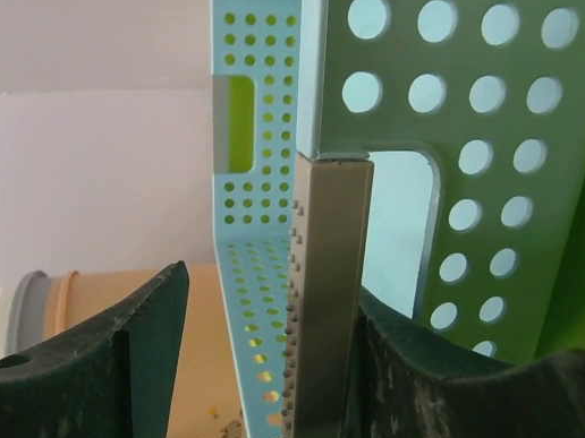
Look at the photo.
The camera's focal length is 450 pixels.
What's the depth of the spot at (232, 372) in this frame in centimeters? 44.4 centimeters
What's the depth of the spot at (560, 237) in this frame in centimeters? 13.0 centimeters
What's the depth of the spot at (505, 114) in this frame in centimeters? 11.2 centimeters
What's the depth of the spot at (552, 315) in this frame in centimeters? 13.9 centimeters
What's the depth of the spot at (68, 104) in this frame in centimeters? 68.6 centimeters
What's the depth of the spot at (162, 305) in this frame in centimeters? 11.6 centimeters
